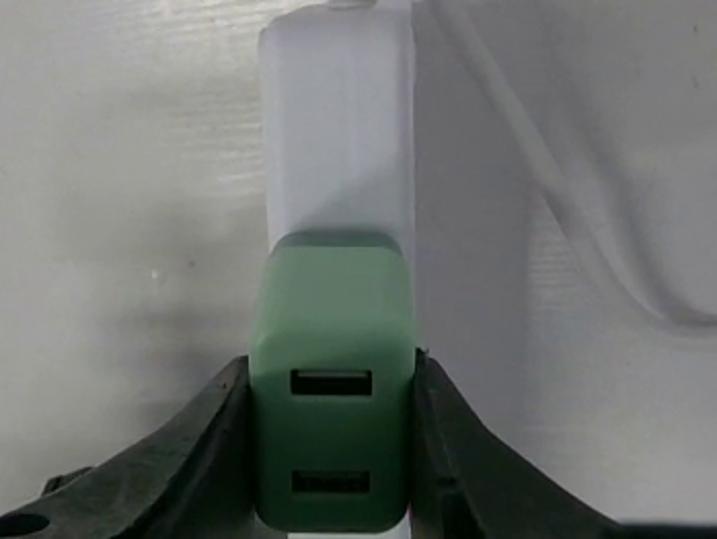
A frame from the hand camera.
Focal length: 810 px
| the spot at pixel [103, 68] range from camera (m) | 0.263 |
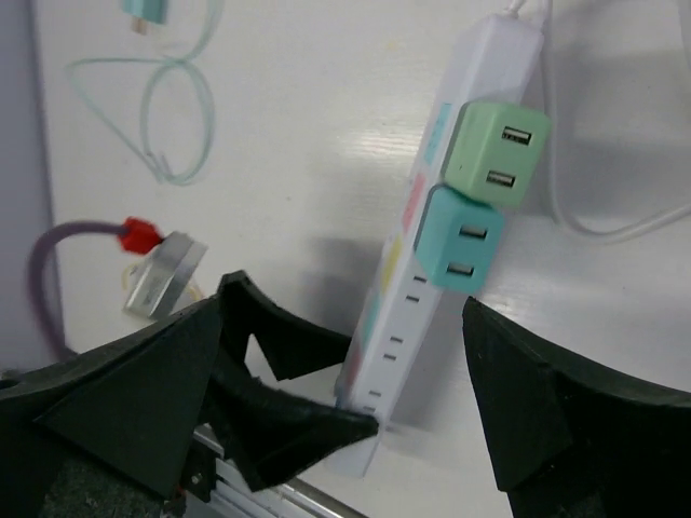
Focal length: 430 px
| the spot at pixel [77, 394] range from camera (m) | 0.075 |
